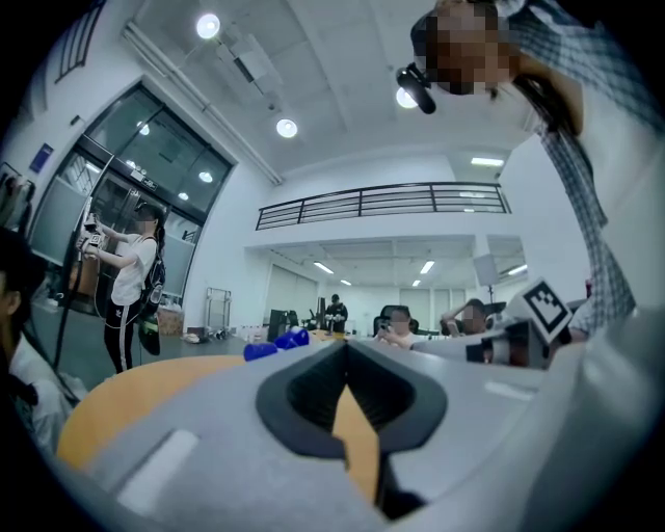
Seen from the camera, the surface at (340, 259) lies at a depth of 152 inches.
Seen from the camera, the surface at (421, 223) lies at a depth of 85 inches.
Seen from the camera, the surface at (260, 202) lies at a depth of 141 inches.
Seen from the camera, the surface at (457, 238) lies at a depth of 79 inches.
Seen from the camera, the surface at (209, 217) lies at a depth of 100 inches.
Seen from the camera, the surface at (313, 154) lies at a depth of 133 inches.
